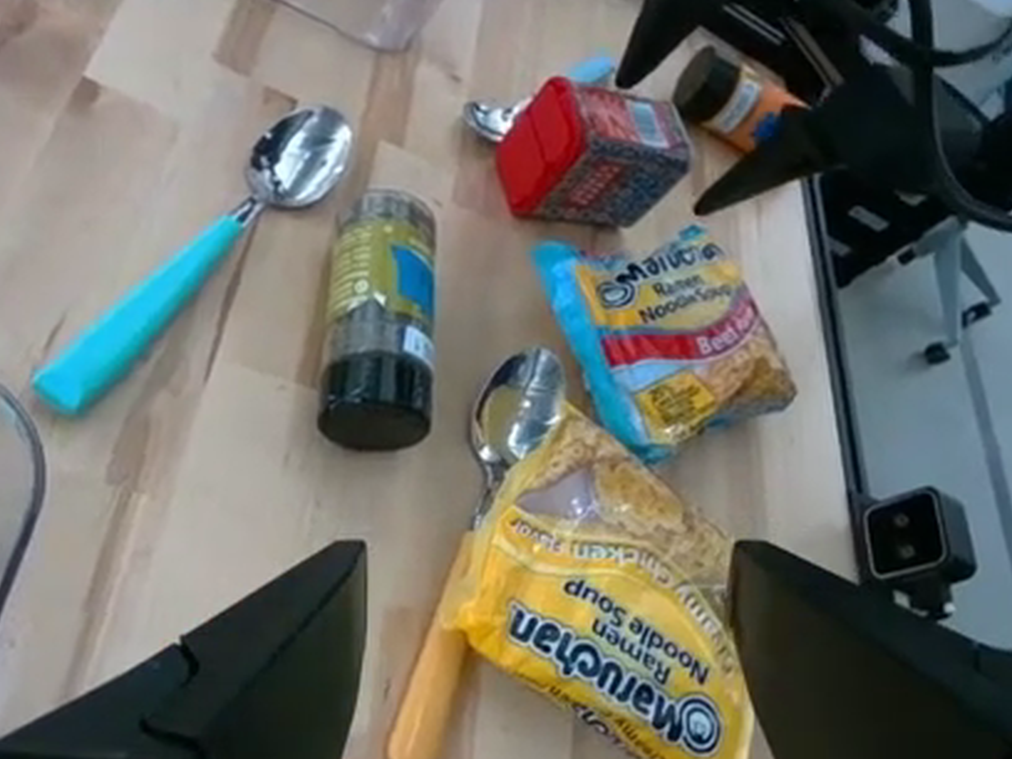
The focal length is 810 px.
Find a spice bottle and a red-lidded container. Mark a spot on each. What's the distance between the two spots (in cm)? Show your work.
Spice bottle: at (373, 415), depth ≈ 30.1 cm
Red-lidded container: at (594, 150), depth ≈ 39.7 cm
Gap across the image ≈ 16.4 cm
Depth gap = 39.7 - 30.1 = 9.6 cm
Total distance = √(gap across the image² + depth gap²) = √(16.4² + 9.6²) = 19.0 cm
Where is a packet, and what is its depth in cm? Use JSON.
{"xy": [661, 321], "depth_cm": 39.9}
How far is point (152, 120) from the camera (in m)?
0.349
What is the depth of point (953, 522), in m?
0.417
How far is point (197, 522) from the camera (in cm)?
28.8
